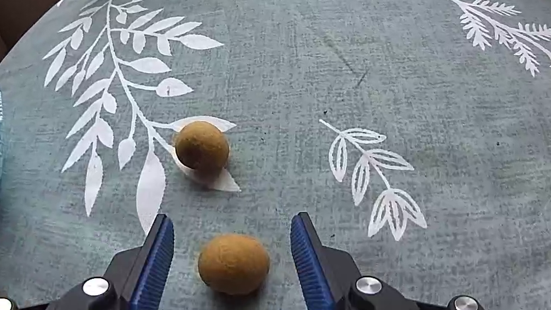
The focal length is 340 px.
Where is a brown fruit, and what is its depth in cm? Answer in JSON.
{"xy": [234, 263], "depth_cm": 12.1}
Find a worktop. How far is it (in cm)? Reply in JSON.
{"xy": [427, 82], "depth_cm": 17.3}
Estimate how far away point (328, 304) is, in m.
0.072
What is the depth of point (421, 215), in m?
0.130
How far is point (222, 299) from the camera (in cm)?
13.0
